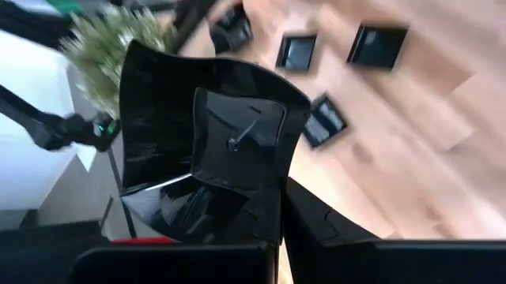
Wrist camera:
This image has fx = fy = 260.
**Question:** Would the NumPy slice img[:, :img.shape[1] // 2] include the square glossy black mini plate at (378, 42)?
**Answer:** no

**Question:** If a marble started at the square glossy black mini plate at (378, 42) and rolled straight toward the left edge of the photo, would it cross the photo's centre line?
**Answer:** yes

